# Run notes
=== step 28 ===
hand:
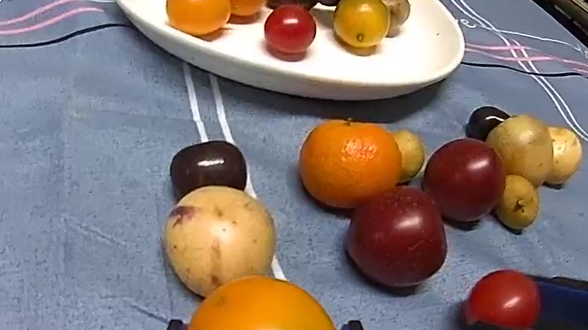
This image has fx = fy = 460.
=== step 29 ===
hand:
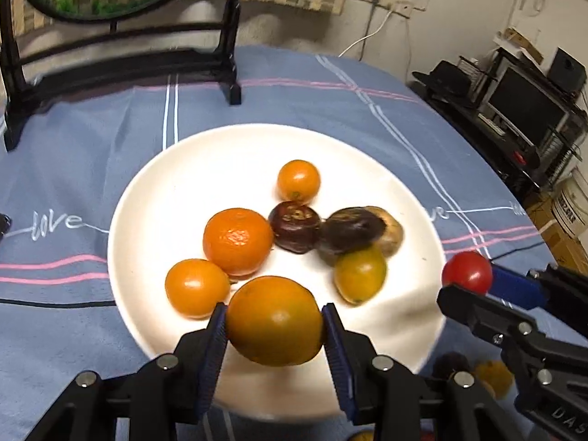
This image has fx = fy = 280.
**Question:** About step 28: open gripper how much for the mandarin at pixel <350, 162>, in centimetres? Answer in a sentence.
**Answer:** I'd estimate 4.4 cm.

